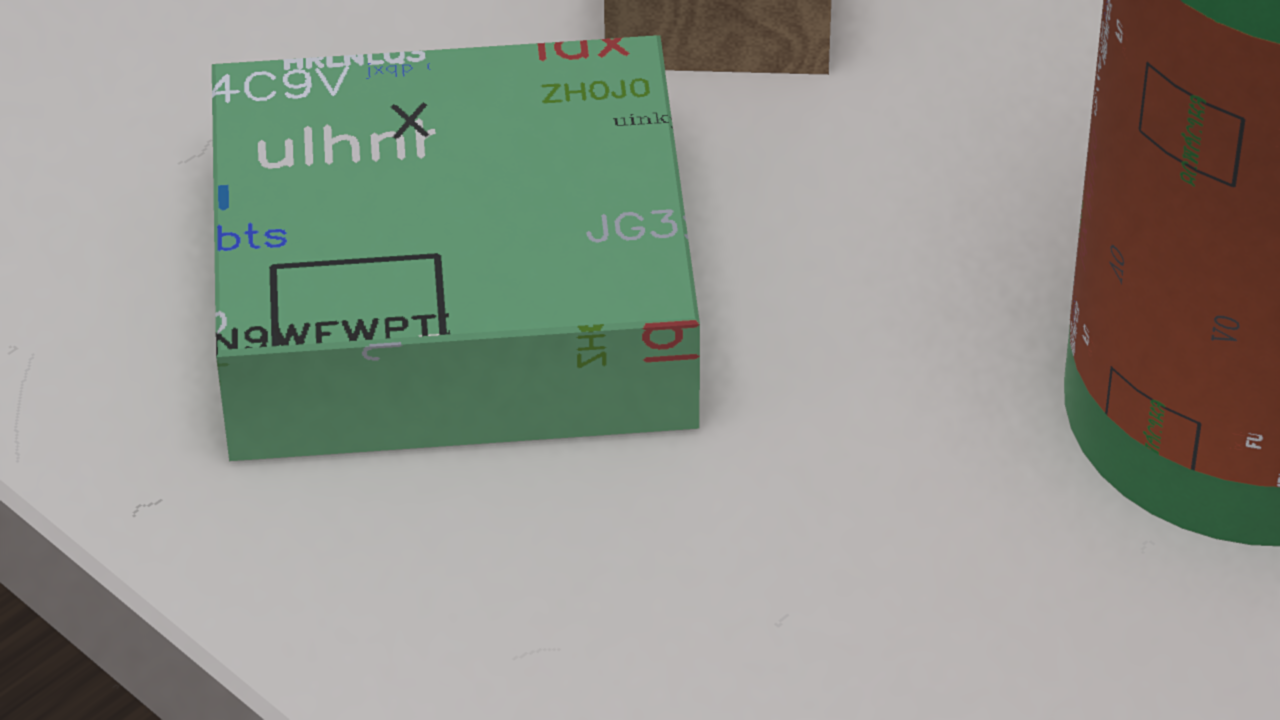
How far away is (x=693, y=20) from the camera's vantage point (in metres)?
0.719

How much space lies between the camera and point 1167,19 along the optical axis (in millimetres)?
579

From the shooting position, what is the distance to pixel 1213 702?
24.48 inches

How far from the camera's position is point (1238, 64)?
0.573 meters

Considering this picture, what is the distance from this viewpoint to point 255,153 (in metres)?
0.673

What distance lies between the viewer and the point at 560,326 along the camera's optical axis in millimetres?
643

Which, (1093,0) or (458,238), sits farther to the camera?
(1093,0)

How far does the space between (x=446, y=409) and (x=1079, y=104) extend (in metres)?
0.145

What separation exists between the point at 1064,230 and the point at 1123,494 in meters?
0.065

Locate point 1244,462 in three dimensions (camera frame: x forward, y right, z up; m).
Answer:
(0.631, 0.099, -0.017)

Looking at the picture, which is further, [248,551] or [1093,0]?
[1093,0]

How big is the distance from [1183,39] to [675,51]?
0.165 metres

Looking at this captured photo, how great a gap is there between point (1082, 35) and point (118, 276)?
0.190 meters

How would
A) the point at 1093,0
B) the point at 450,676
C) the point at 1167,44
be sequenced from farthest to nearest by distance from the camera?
the point at 1093,0 → the point at 450,676 → the point at 1167,44

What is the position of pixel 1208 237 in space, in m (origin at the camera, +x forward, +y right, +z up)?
(0.600, 0.089, 0.019)

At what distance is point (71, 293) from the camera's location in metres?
0.688

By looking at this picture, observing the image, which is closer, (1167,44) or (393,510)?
(1167,44)

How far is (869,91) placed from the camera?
72.4cm

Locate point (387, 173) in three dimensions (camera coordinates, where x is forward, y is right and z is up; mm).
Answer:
(669, -44, 32)

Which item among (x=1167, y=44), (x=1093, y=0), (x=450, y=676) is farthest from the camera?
(x=1093, y=0)

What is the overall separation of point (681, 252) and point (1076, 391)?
72 millimetres

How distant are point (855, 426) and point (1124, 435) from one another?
0.160 feet

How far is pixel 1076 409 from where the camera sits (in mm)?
658
